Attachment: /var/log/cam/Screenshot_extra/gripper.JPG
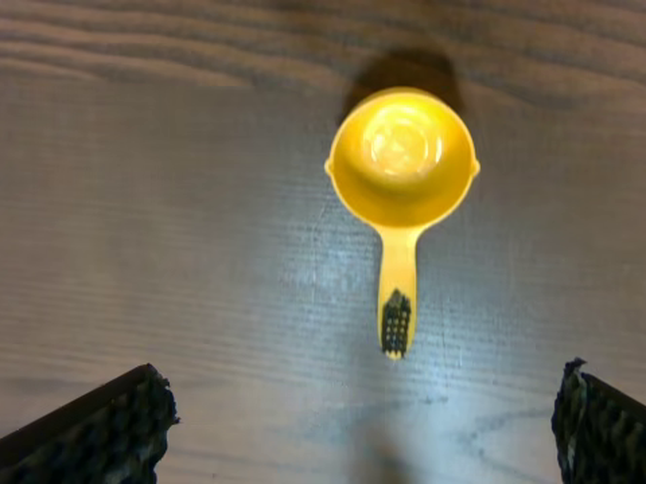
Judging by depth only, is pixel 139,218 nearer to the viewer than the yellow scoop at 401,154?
No.
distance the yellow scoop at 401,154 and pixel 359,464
Roughly 21.7 centimeters.
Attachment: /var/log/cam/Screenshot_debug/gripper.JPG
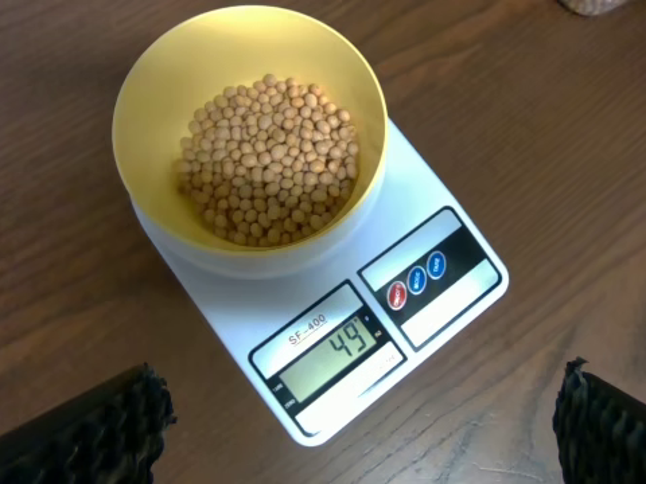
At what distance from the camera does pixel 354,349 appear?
Roughly 23.7 centimeters.
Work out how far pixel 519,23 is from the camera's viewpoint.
Roughly 30.2 centimeters.
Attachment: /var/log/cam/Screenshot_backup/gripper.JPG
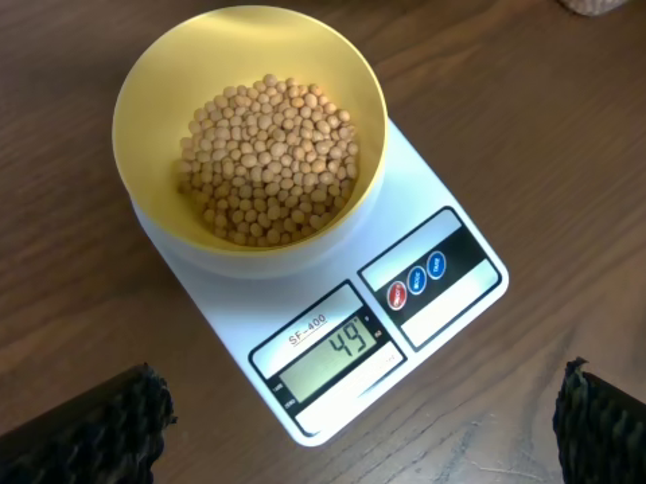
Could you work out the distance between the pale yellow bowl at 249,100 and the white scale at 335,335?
Roughly 13.5 centimeters.
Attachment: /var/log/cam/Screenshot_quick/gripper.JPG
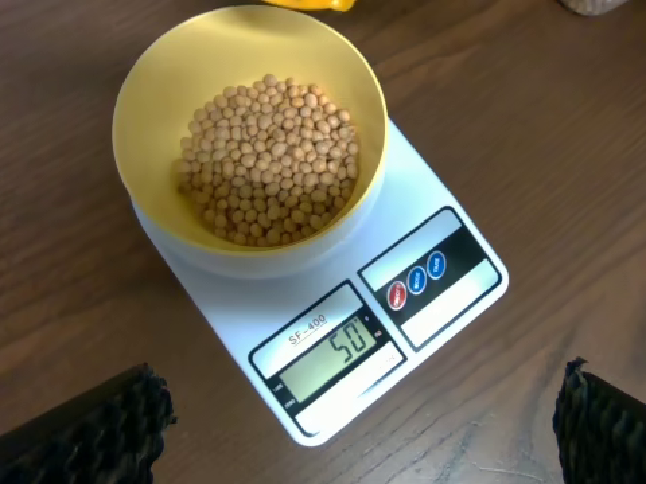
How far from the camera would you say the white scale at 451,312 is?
Roughly 24.2 centimeters.
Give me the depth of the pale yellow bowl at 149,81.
Roughly 20.3 centimeters.
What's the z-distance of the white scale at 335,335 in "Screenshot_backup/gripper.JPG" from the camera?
Roughly 23.7 centimeters.
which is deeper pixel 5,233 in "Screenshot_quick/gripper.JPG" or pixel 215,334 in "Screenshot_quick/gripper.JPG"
Pixel 5,233 in "Screenshot_quick/gripper.JPG".
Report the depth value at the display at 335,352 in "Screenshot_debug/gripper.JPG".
Roughly 23.6 centimeters.
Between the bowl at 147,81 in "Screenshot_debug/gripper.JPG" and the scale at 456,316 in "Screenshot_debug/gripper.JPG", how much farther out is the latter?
Roughly 3.6 centimeters.
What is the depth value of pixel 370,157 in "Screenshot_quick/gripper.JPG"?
Roughly 21.0 centimeters.
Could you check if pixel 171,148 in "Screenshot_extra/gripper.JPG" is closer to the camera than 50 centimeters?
Yes.
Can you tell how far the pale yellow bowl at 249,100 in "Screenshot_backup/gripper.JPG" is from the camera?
Roughly 24.0 centimeters.
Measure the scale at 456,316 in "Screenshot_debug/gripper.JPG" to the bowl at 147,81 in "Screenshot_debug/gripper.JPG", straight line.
Roughly 19.6 centimeters.
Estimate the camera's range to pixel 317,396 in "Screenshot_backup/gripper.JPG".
Roughly 23.2 centimeters.
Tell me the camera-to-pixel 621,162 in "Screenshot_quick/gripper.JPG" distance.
Roughly 27.7 centimeters.
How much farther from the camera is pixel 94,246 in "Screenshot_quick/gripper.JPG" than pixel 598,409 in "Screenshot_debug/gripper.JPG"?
18.9 centimeters.
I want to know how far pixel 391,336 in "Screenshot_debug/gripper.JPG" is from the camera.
Roughly 23.8 centimeters.
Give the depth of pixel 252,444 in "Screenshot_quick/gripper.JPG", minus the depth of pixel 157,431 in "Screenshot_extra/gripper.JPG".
14.2 centimeters.
